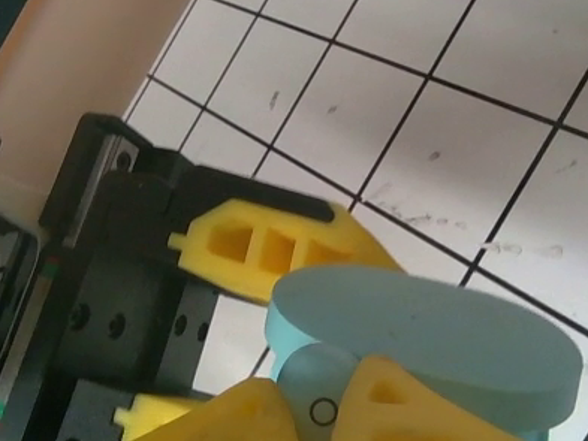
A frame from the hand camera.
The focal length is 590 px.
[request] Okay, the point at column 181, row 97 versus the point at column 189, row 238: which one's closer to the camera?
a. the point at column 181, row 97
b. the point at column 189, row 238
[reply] b.
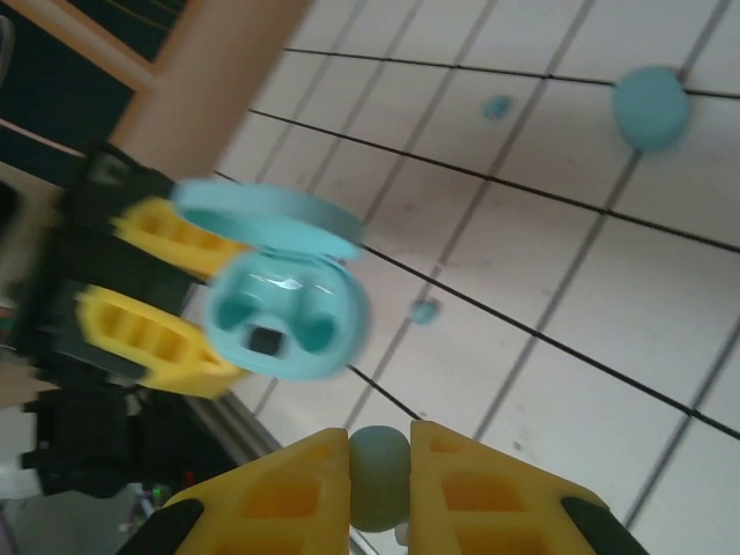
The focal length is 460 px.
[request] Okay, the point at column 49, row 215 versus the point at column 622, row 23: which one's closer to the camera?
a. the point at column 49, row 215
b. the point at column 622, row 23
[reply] a.
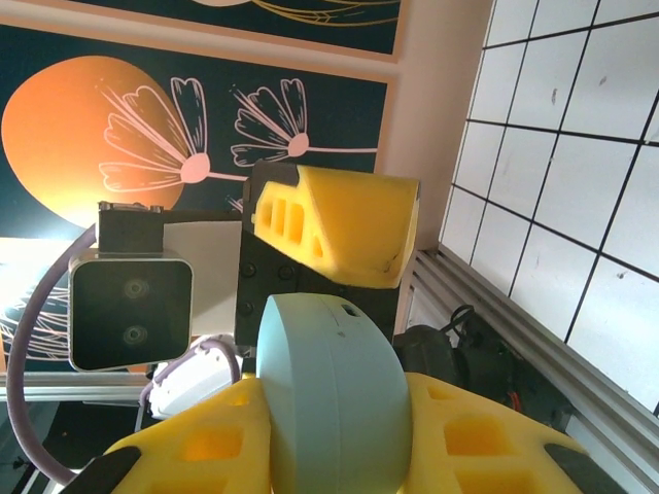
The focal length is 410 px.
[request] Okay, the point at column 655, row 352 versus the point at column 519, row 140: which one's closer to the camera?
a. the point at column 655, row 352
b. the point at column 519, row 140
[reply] a.
